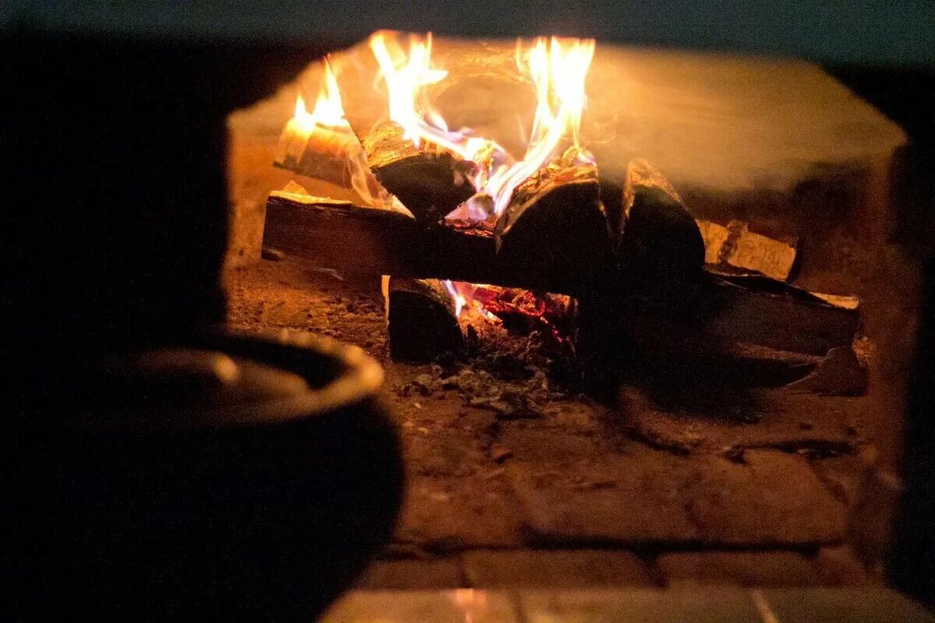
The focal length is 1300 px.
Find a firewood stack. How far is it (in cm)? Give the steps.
Location: (562, 258)
Endpoints: (268, 216), (857, 315)
Span in pixels = sqrt((857 - 268)^2 + (315 - 216)^2) = 597 px
Real span ≈ 44.5 cm
Distance = focal length * real span / span in pixels = 1300 * 44.5 / 597 = 96.9 cm
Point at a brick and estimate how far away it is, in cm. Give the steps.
Location: (679, 501)
Endpoints: (516, 495), (845, 509)
Span in pixels = sqrt((845 - 516)^2 + (509 - 495)^2) = 329 px
Real span ≈ 21.4 cm
Distance = focal length * real span / span in pixels = 1300 * 21.4 / 329 = 84.6 cm
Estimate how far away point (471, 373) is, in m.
0.990
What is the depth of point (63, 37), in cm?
76.7
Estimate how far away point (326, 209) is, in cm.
97.7
